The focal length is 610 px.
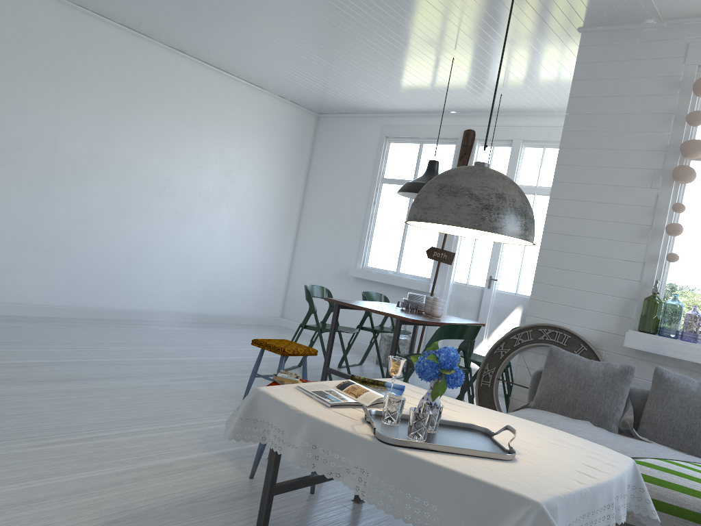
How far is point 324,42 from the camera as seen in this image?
677cm

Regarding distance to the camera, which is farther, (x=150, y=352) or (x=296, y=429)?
(x=150, y=352)

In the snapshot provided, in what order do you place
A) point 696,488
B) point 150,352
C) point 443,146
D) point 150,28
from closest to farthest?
point 696,488
point 150,352
point 150,28
point 443,146

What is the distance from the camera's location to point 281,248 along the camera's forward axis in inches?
402

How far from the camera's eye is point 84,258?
7.60 metres

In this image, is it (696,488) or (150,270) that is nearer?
(696,488)

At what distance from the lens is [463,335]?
5288 millimetres

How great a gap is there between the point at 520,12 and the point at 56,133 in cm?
529

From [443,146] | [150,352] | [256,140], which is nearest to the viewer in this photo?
[150,352]

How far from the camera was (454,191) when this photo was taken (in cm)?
257

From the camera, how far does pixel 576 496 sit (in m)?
2.17

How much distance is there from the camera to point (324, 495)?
138 inches

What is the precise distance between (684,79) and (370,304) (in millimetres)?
3504

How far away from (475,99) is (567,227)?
129 inches

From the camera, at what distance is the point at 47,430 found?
12.2 feet

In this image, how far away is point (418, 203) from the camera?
8.84ft

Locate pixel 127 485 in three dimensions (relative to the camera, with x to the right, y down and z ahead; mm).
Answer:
(-1160, 1103, 3161)

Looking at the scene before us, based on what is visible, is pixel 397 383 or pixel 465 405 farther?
pixel 397 383

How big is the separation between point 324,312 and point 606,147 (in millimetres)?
5700

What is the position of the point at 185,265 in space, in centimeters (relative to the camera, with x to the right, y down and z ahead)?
(-239, -12, 877)

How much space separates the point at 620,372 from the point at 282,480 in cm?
246

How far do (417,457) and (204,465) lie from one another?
186cm

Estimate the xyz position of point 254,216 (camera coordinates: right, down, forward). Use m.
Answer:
(-1.52, -0.92, 9.62)
